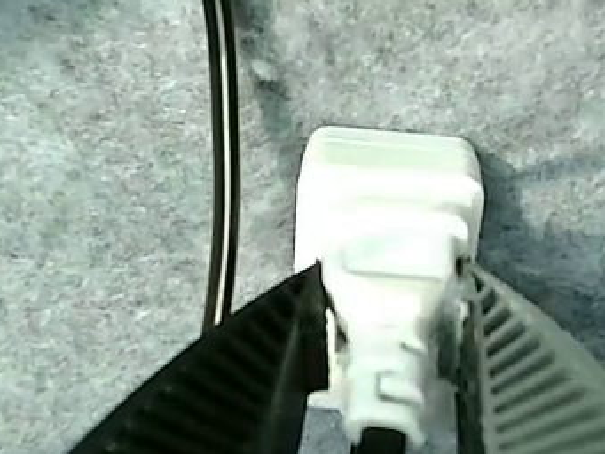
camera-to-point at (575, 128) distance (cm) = 14.4
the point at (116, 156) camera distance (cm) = 15.9
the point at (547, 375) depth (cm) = 10.0
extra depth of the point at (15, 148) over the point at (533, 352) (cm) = 5.6
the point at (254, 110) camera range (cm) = 15.3
